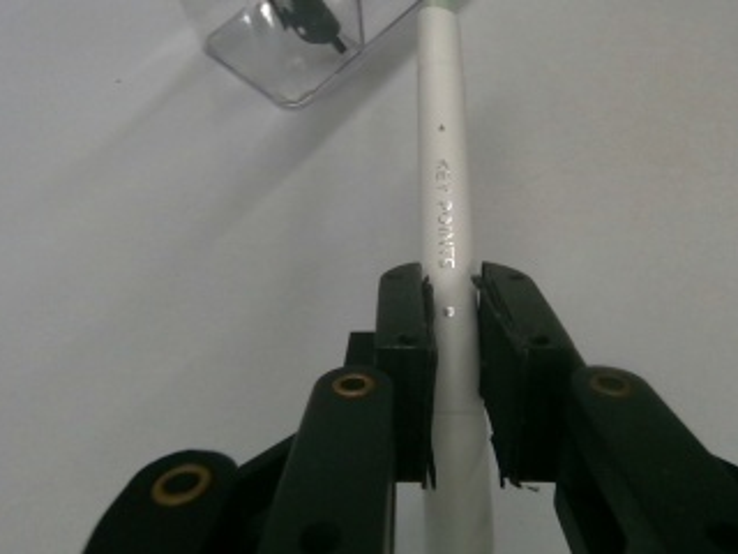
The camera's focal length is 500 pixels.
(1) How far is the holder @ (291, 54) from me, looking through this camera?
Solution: 22 cm
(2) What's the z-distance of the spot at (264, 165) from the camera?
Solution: 20 cm
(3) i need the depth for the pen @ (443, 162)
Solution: 10 cm
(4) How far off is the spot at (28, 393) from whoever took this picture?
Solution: 17 cm
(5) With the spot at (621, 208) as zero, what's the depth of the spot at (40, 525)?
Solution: -3 cm
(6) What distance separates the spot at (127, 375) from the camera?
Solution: 17 cm
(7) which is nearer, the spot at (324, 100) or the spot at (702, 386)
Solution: the spot at (702, 386)
